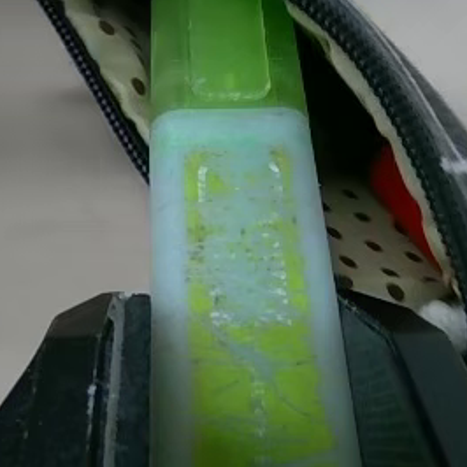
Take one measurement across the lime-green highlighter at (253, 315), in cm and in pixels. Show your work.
Actual size ≈ 2.3 cm
Opposite edges: (151, 322), (337, 310)
Size in the image = √((337 - 151)² + (322 - 310)²) = 186 px
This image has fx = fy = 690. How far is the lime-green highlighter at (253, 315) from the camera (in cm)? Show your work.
Distance = focal length × actual size / size in the image = 690 × 2.3 / 186 = 8.5 cm
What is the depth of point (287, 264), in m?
0.09
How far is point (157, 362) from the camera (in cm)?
8.1
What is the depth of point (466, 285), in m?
0.10
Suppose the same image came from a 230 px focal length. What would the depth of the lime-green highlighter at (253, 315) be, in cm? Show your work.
Distance = focal length × actual size / size in the image = 230 × 2.3 / 186 = 2.8 cm
